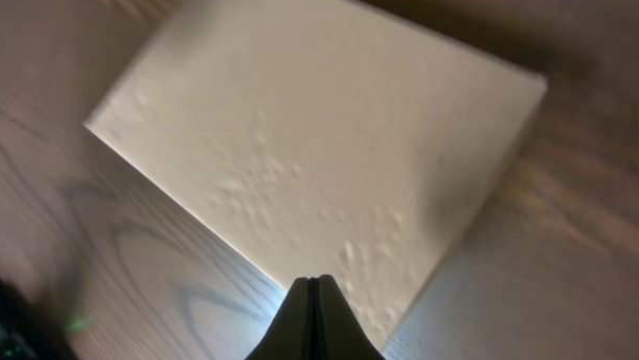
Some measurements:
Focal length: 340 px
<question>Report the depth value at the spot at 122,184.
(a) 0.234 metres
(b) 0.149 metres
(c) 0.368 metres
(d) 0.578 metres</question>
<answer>(c)</answer>
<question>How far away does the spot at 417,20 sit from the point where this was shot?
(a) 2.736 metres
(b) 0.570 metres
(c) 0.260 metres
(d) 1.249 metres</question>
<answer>(c)</answer>
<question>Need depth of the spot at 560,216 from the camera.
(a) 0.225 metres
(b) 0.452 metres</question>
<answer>(a)</answer>
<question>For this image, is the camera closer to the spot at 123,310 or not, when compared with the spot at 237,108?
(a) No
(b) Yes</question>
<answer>(a)</answer>
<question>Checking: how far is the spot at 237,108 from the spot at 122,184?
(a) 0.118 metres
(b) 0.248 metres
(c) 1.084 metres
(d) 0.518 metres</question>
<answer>(b)</answer>
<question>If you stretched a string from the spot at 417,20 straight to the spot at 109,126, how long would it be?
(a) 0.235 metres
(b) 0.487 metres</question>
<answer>(a)</answer>
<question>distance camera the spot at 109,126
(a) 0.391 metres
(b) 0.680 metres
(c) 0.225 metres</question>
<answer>(c)</answer>
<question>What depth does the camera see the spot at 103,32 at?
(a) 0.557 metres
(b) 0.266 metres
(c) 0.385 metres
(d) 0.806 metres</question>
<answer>(c)</answer>
